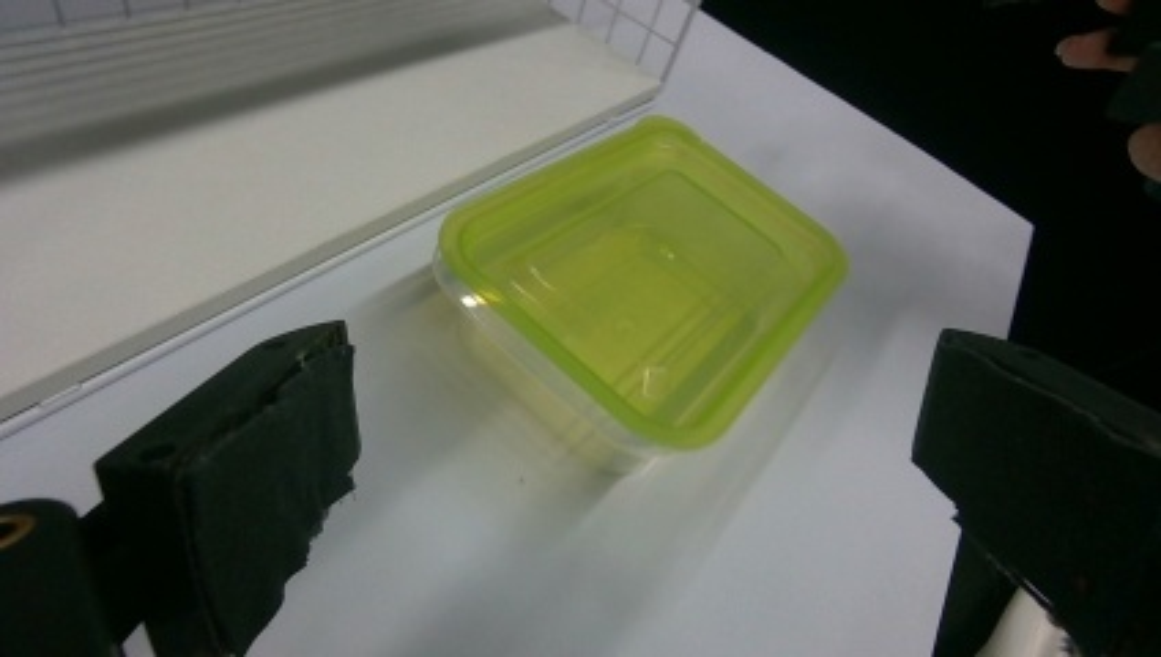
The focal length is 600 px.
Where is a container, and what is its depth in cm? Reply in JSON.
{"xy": [639, 275], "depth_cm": 27.7}
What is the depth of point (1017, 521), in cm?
7.0
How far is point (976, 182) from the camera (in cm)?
53.4
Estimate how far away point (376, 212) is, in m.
0.23
